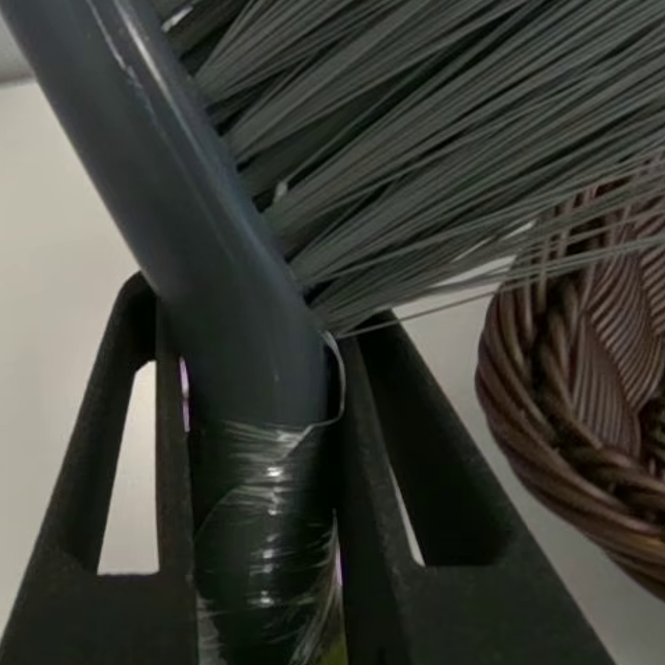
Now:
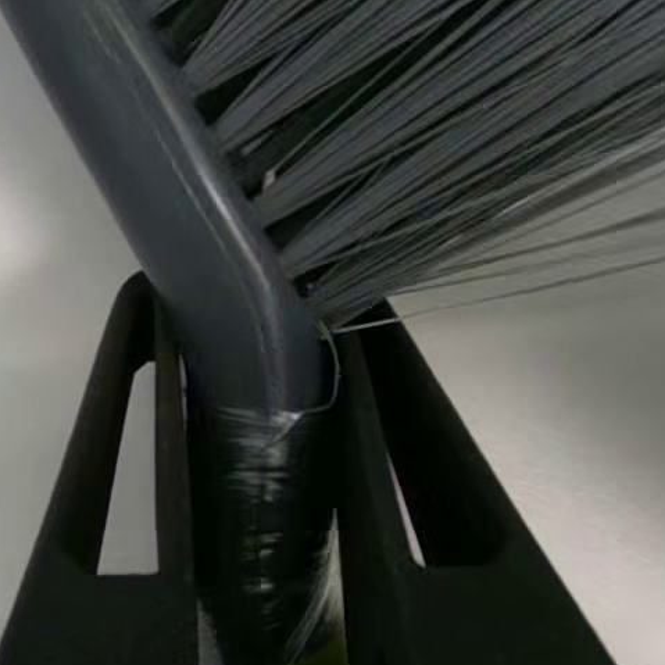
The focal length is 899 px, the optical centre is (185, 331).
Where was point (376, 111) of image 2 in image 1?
moved
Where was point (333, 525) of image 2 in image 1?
on the gripper
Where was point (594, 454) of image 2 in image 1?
hidden
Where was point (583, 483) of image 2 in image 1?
hidden
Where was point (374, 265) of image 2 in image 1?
on the gripper
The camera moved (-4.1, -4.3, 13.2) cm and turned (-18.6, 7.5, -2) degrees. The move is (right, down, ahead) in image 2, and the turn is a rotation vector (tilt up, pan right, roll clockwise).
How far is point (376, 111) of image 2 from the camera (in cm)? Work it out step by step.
In image 1: it moved, so can't triangulate
Depth ~ 10.1 cm
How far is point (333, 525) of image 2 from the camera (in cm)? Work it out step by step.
In image 1: it moves with the camera, so can't triangulate
Depth ~ 10.6 cm
